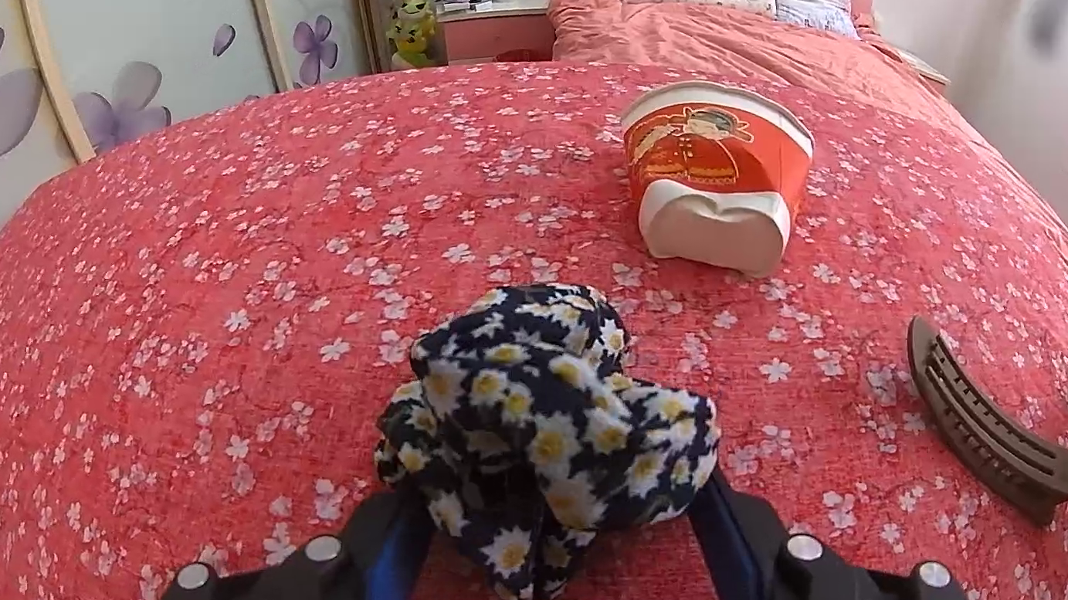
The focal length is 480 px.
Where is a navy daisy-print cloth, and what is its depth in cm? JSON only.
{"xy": [523, 433], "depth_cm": 8.4}
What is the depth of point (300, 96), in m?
0.306
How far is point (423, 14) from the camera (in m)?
1.547
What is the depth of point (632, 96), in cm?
27.5
